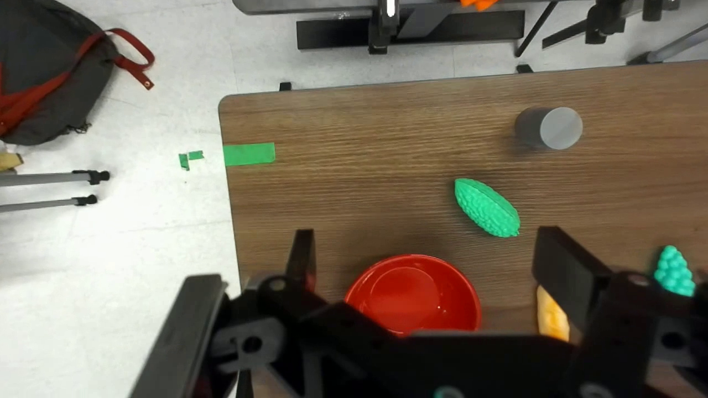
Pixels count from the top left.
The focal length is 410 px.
**By what amount is pixel (447,73) deeper than pixel (521,162), in inches? Digits only.**
25

**distance from camera to pixel (660,294), in inches? Digits only.**
4

**Depth of pixel (347,369) from the viewer, in inches? Digits only.**
3

**In this picture, how far from the camera is pixel (551,198), in inches? Digits only.**
19

